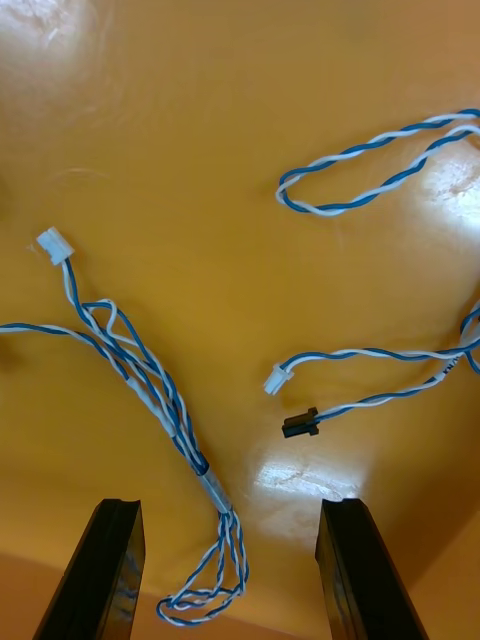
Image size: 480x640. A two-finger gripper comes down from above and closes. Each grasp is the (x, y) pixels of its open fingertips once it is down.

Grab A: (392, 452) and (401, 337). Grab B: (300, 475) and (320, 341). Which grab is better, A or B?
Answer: B

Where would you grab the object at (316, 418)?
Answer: [[317, 370], [327, 446]]

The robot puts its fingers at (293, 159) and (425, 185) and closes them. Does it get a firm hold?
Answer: No

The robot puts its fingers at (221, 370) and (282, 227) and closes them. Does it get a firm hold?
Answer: No

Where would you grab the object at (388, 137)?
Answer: [[336, 94], [379, 239]]

